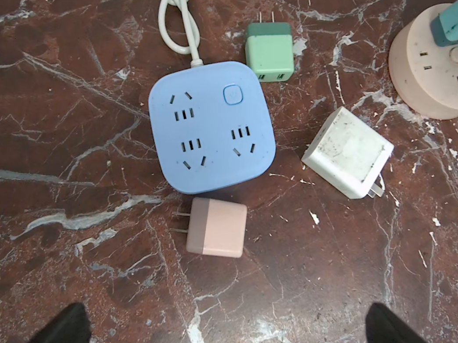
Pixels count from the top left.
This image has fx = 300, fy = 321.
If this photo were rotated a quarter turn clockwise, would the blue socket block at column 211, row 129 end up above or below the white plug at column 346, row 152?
above
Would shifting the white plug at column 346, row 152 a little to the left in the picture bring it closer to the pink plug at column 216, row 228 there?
yes
